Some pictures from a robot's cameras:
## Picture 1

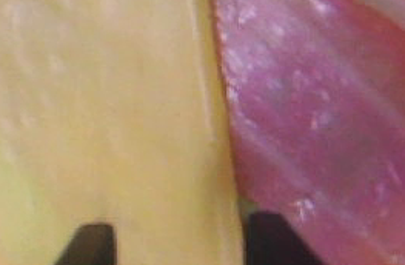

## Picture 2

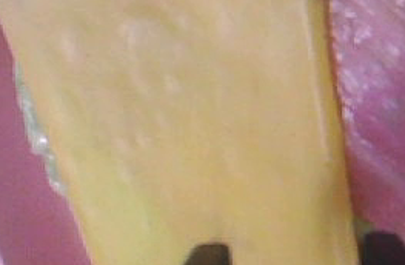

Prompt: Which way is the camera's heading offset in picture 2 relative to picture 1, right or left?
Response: left

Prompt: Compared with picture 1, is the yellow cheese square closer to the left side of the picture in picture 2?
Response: no

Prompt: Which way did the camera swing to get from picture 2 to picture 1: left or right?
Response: right

